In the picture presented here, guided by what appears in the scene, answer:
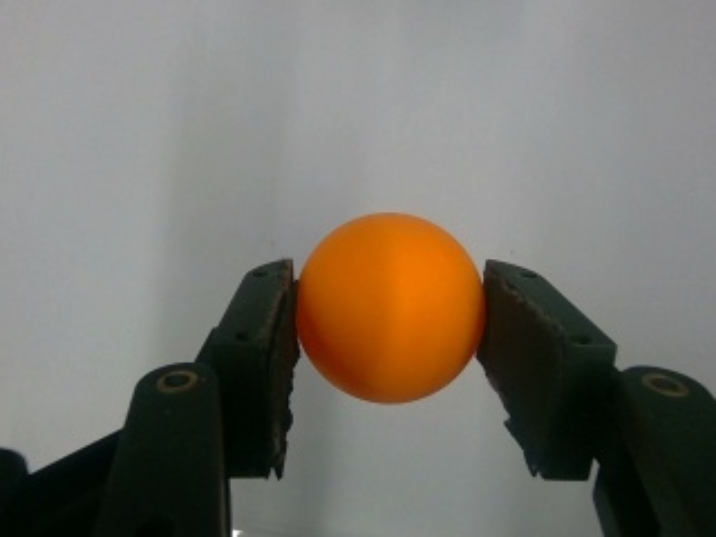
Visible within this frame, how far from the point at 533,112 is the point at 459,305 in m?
0.206

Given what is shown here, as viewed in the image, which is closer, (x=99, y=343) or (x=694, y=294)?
(x=694, y=294)

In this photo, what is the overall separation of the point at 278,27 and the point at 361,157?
0.093 meters

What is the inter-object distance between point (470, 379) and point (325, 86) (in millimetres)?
178

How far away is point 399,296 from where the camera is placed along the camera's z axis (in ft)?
0.260

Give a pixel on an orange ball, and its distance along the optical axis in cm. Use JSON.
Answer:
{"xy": [388, 305], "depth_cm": 7.9}

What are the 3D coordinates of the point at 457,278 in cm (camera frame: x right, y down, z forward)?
(1.7, 0.2, 8.4)

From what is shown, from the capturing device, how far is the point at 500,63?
25.9cm

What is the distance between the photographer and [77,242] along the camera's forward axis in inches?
11.30

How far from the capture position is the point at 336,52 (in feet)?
0.895

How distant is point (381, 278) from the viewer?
0.080 metres

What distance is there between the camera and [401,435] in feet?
0.828

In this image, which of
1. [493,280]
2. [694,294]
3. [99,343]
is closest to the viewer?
[493,280]

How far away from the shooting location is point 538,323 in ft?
0.241

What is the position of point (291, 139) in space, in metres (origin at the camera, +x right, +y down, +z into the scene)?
(-0.037, -0.072, 0.273)

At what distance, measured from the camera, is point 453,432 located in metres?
0.249

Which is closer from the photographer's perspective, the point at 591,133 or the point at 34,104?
the point at 591,133

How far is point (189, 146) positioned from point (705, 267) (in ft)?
0.919
